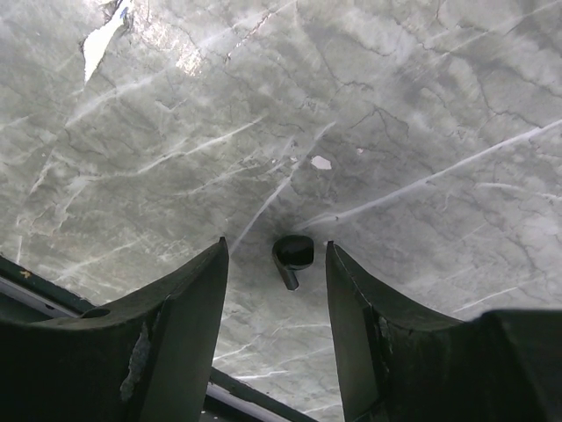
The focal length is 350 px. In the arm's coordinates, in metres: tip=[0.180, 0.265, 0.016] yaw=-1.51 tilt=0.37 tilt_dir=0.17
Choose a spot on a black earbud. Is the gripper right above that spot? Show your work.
Black earbud: pixel (293, 251)
Spot straight below the gripper: (275, 251)
Gap right in the image ≈ 0.007 m
Gap up in the image ≈ 0.001 m
Image right, in the arm's axes = (cos(yaw), sin(yaw)) = (cos(-1.51), sin(-1.51)) = (0.061, -0.998)
Image up, in the arm's axes = (-sin(yaw), cos(yaw)) = (0.998, 0.061)
Move = gap right × image right + gap up × image up = 0.007 × (0.061, -0.998) + 0.001 × (0.998, 0.061) = (0.001, -0.007) m
New position = tip + move = (0.180, 0.265) + (0.001, -0.007) = (0.181, 0.258) m
Distance to move = √(0.001² + (-0.007)²) = 0.007 m
Lined up (within 0.02 m)? 0.007 < 0.02, so yes
